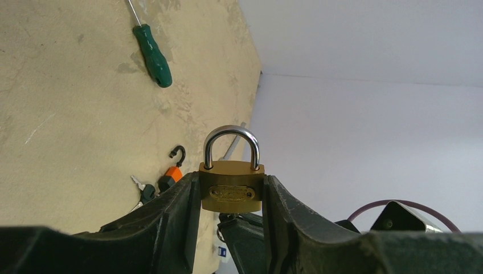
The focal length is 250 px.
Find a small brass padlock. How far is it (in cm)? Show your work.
Location: (230, 178)
Edges: (199, 169), (263, 169)
Apparent size = 263 − 199 = 64 px
True size ≈ 3.5 cm
Depth = focal length × true size / apparent size = 250 × 3.5 / 64 = 13.7 cm
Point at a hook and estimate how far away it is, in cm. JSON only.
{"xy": [180, 148], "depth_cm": 45.1}
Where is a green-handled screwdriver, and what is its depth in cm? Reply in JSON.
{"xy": [156, 63], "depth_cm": 33.2}
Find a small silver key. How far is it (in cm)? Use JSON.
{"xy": [141, 185], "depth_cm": 36.7}
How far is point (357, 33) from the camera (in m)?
0.646
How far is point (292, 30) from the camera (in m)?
0.683
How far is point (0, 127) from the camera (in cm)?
19.8
